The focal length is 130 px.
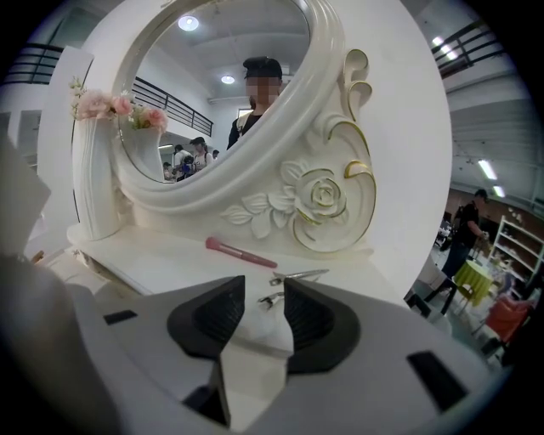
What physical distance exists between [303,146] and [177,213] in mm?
211

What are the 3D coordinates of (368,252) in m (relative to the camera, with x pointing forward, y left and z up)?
(0.171, -0.165, -0.056)

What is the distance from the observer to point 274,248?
0.611ft

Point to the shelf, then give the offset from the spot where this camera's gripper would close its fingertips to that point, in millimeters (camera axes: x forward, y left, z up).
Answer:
[161, 255], offset (53, 150, -4)

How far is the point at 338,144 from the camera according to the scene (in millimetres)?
132

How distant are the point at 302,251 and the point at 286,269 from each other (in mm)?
38

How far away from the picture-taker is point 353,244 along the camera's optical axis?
0.166 m

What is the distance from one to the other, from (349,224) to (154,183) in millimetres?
327

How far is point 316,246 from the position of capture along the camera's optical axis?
175 millimetres

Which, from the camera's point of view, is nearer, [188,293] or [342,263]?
[188,293]

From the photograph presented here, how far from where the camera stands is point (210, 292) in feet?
0.223

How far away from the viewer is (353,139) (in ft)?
0.417

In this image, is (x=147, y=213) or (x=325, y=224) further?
(x=147, y=213)

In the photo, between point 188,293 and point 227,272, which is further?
point 227,272

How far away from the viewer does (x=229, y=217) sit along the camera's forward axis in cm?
18.4

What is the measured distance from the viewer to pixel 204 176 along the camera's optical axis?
0.157m

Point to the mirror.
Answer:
(212, 93)

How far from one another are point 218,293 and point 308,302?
56mm

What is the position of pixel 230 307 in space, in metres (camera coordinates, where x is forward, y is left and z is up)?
(0.078, 0.025, -0.063)

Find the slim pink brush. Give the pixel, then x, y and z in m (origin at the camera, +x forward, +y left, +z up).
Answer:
(240,252), at (0.179, 0.036, -0.050)
